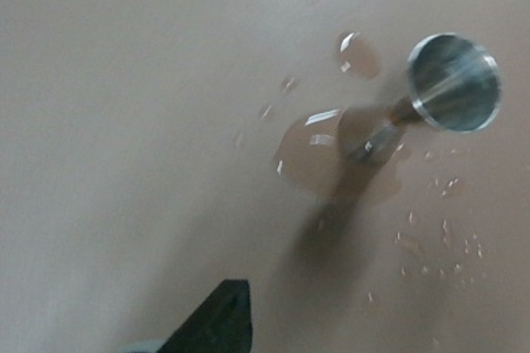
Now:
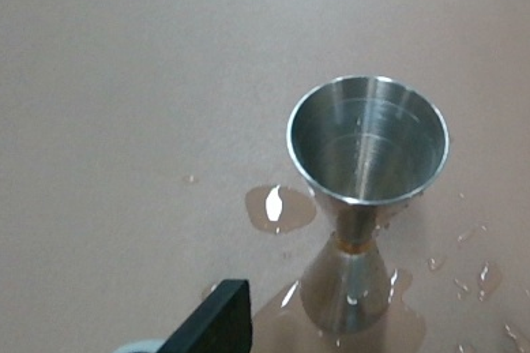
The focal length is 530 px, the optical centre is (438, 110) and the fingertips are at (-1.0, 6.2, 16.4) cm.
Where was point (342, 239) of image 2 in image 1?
[392, 113]
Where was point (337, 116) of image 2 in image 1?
[443, 53]
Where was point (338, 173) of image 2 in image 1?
[421, 80]
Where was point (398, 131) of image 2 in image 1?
[471, 89]
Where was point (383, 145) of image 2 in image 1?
[457, 89]
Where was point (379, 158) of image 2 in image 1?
[449, 94]
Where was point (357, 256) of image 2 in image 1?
[393, 127]
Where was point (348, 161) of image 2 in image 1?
[430, 78]
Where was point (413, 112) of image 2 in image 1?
[487, 84]
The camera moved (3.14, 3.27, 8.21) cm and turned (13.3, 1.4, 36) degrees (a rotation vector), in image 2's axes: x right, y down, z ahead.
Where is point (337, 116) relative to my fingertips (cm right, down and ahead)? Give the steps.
In image 1: (443, 53)
Lens distortion: small
Without the rotation = (443, 53) rotated by (-13.3, -1.4, -36) degrees = (434, 181)
Shift in x = 434 − 337 = 97 px
Pixels from centre = 434 − 438 = -4 px
Depth = (focal length × move right − pixels from centre × move ahead) ÷ shift = (530 × 3.14 − (-4) × 8.21) ÷ 97 = (1664.2 − (-32.84)) ÷ 97 = 1697.04 ÷ 97 = 17.5 cm
Right of the camera = (x − centre x) × depth ÷ focal length = (337 − 438) × 17.5 ÷ 530 = -3.3 cm
Down from the camera = (y − centre y) × depth ÷ focal length = (116 − 110) × 17.5 ÷ 530 = 0.2 cm
Offset = (right, down, depth) − fingertips = (-3.3, 0.2, 17.5) − (-1.0, 6.2, 16.4) = (-2.3, -6.0, 1.1) cm
Between the fingers? no
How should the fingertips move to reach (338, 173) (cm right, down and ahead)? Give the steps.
In image 1: (421, 80)
Lens distortion: small
Without the rotation = (421, 80) rotated by (-13.3, -1.4, -36) degrees = (432, 216)
Shift in x = 432 − 338 = 94 px
Pixels from centre = 432 − 438 = -6 px
Depth = (focal length × move right − pixels from centre × move ahead) ÷ shift = (530 × 3.14 − (-6) × 8.21) ÷ 94 = (1664.2 − (-49.26)) ÷ 94 = 1713.46 ÷ 94 = 18.2 cm
Right of the camera = (x − centre x) × depth ÷ focal length = (338 − 438) × 18.2 ÷ 530 = -3.4 cm
Down from the camera = (y − centre y) × depth ÷ focal length = (173 − 110) × 18.2 ÷ 530 = 2.2 cm
Offset = (right, down, depth) − fingertips = (-3.4, 2.2, 18.2) − (-1.0, 6.2, 16.4) = (-2.4, -4.0, 1.8) cm
Between the fingers? no
